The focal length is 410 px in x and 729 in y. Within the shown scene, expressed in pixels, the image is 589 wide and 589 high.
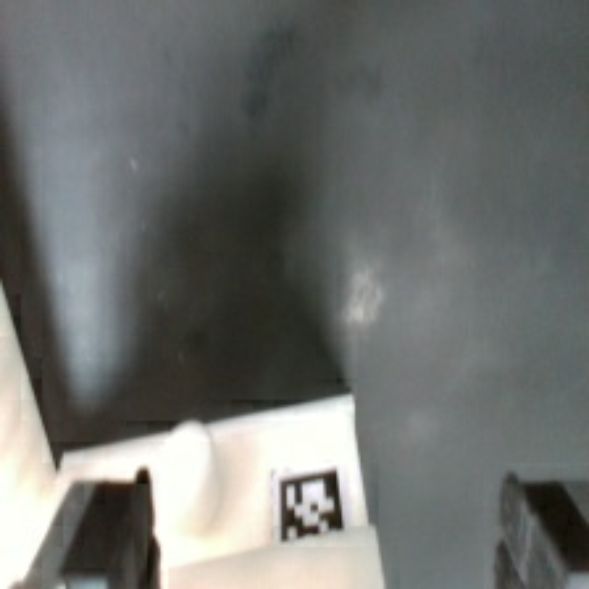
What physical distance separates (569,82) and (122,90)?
0.137 m

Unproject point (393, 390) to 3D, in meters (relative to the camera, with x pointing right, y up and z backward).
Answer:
(0.037, -0.022, -0.162)

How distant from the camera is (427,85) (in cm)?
12.8

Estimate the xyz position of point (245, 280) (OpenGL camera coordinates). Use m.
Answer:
(-0.018, 0.002, -0.144)

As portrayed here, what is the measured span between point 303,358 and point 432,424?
56 mm

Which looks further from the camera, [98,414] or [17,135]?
[98,414]

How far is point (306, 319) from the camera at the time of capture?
0.493ft

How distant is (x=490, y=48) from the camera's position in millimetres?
126

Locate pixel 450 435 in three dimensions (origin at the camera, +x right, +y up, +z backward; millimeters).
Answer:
(62, -33, -170)

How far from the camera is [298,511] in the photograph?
0.141 meters

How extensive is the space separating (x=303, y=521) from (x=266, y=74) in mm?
82

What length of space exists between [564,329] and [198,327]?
0.137 metres

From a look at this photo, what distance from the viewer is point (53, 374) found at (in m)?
0.151

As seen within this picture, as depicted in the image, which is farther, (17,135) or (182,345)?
(182,345)

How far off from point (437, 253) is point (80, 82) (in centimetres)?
11.8

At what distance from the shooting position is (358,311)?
0.150m

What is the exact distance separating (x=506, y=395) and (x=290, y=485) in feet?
0.290

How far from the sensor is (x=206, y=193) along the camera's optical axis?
13.4cm

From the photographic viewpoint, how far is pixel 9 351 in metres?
0.141

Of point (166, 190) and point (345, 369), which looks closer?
point (166, 190)

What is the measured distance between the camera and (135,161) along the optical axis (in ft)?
0.427
